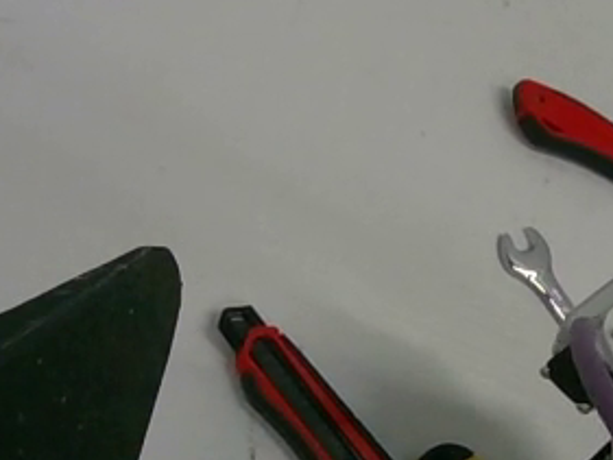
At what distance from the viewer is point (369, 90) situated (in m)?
0.51

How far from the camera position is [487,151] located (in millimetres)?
512

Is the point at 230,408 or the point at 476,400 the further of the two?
the point at 476,400

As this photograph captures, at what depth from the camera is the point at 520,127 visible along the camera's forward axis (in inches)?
20.43

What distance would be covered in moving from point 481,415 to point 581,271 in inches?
4.45

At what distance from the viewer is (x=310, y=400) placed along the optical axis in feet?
1.35

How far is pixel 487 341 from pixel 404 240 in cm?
7.2

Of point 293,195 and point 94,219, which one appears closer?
point 94,219

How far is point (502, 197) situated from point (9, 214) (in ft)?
0.87

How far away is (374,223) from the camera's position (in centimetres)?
47.5

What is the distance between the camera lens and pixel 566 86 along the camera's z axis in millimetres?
548

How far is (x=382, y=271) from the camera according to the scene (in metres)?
0.47

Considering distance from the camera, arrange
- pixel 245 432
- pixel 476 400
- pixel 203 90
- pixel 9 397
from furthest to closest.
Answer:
pixel 203 90 > pixel 476 400 > pixel 245 432 > pixel 9 397

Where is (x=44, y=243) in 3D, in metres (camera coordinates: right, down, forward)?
(-0.121, 0.005, 0.432)

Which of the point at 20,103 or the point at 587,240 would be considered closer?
the point at 20,103

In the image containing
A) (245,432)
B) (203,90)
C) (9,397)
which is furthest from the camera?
(203,90)

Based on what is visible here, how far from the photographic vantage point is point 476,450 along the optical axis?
1.447 ft

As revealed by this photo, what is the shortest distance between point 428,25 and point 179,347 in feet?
0.84

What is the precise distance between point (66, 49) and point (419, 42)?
205 millimetres

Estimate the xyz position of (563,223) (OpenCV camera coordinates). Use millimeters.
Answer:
(157, -4, 506)

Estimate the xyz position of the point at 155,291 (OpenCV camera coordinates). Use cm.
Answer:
(-2.4, 1.0, 14.7)

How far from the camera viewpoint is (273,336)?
42.1 centimetres

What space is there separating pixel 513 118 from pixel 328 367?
20.2 cm
